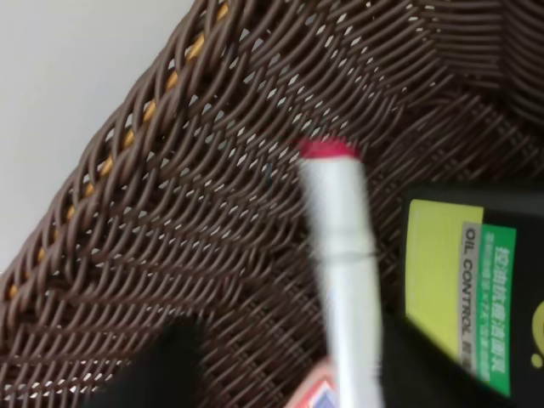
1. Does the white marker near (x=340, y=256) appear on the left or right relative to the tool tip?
right
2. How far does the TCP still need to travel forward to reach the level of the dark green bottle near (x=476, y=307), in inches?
0.4 in
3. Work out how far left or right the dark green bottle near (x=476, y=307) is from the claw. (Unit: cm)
4.8 cm to the right
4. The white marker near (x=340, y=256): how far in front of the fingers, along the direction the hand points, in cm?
5.5 cm
